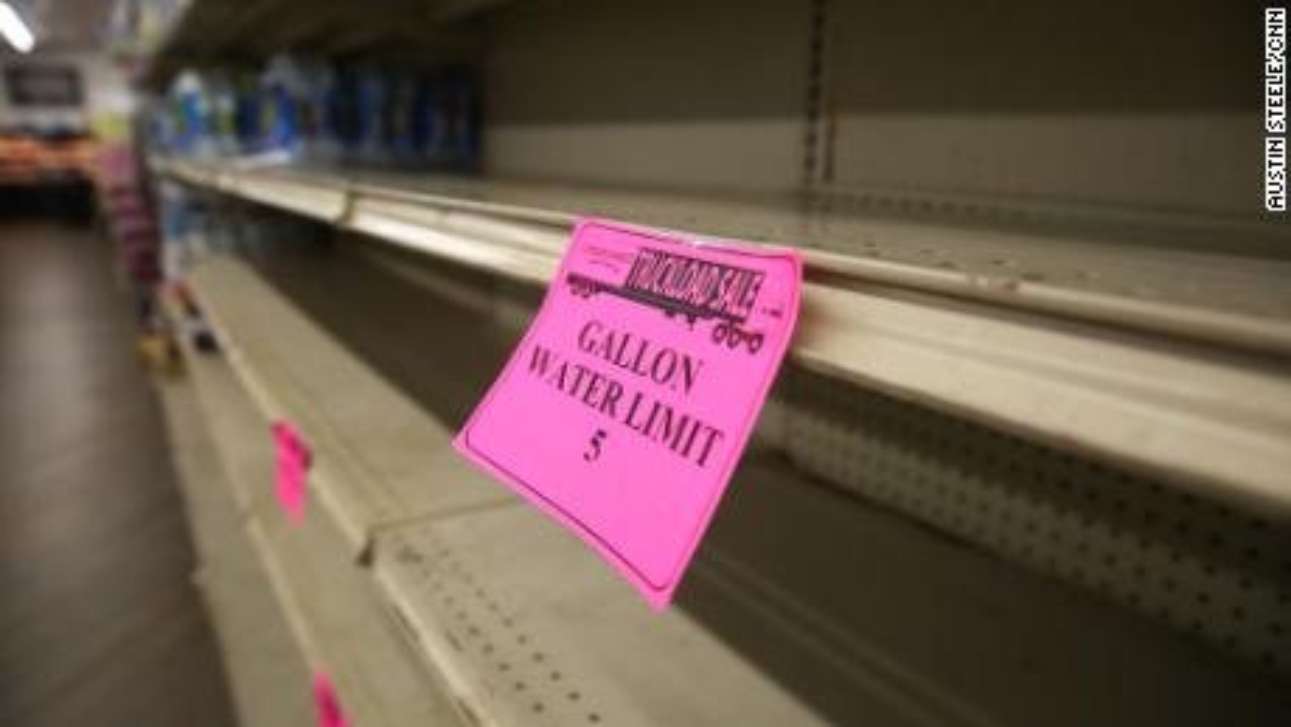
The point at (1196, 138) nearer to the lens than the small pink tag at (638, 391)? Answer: No.
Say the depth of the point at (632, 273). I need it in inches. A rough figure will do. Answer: 16 inches.
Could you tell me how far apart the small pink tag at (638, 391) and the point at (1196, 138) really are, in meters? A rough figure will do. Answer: 0.34 meters.
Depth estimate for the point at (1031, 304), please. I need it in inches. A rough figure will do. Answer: 11 inches.
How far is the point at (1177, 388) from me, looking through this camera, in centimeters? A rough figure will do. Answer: 27 centimeters.
